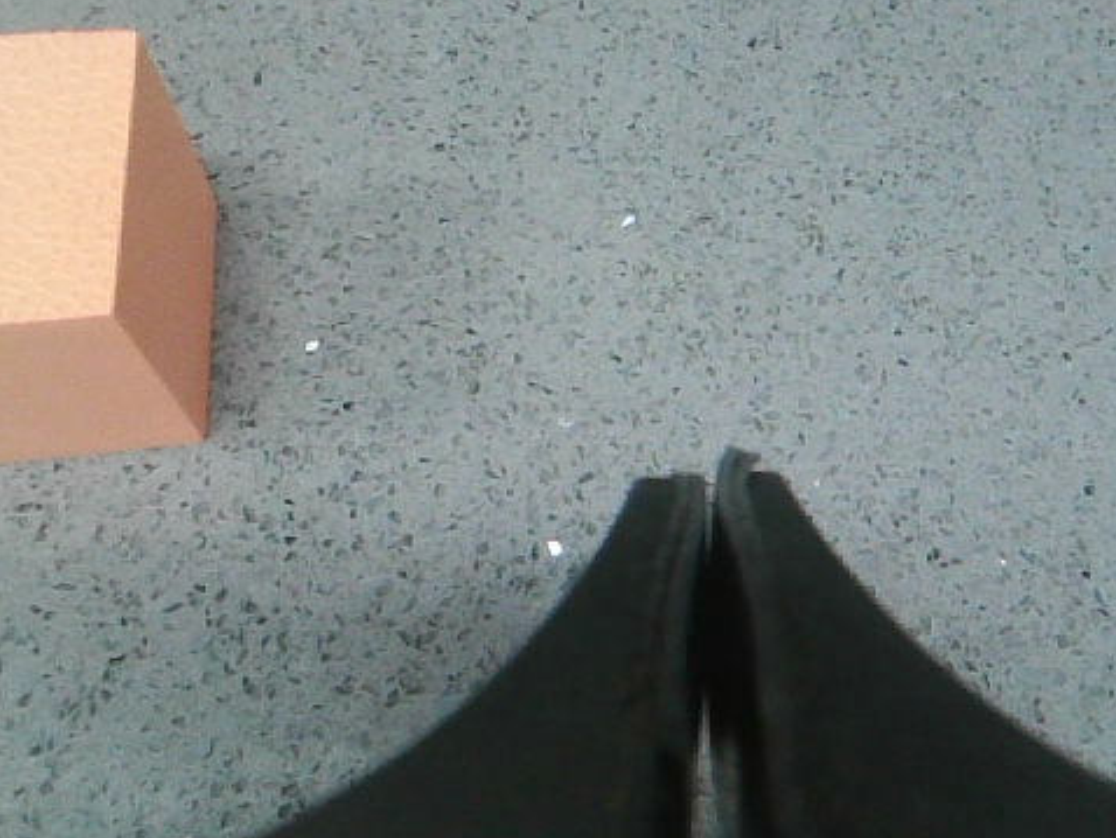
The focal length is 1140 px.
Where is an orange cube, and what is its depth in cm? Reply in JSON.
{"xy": [85, 194], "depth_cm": 19.8}
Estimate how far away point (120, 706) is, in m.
0.216
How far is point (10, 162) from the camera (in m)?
0.199
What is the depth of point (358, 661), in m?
0.225
